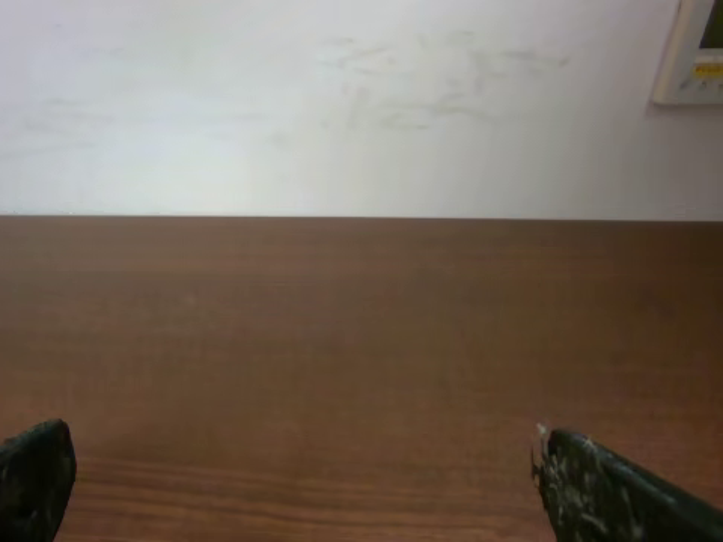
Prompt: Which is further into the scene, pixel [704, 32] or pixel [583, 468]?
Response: Pixel [704, 32]

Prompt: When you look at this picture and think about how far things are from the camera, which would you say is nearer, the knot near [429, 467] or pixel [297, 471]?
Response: I can't answer that: there isn't a knot in the photo.

